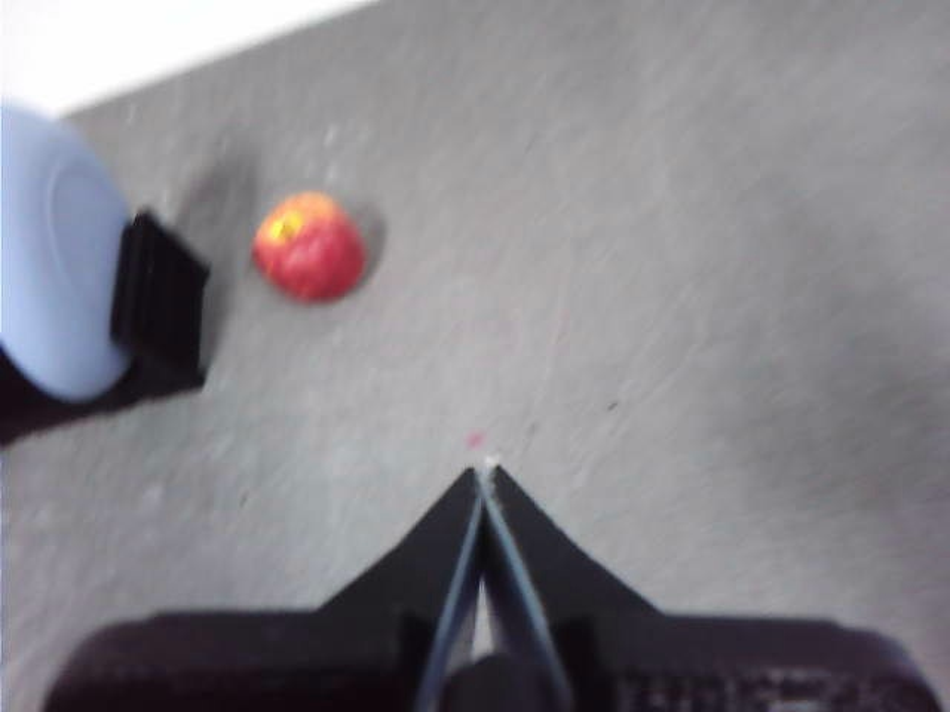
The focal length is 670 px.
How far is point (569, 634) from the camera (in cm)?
6.6
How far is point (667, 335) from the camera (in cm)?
42.8
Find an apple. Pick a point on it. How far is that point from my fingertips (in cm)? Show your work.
Where the fingertips would meet: at (486, 482), depth ≈ 13.4 cm
Apple: at (308, 251), depth ≈ 45.7 cm
Ahead = object depth - fingertip depth = 45.7 - 13.4 = 32.3 cm
Right of the fingertips ≈ -12.2 cm
Down from the fingertips ≈ -9.6 cm
Distance = sqrt(ahead^2 + right^2 + down^2) = sqrt(32.3^2 + (-12.2)^2 + (-9.6)^2) = 35.8 cm
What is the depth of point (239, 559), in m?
0.428
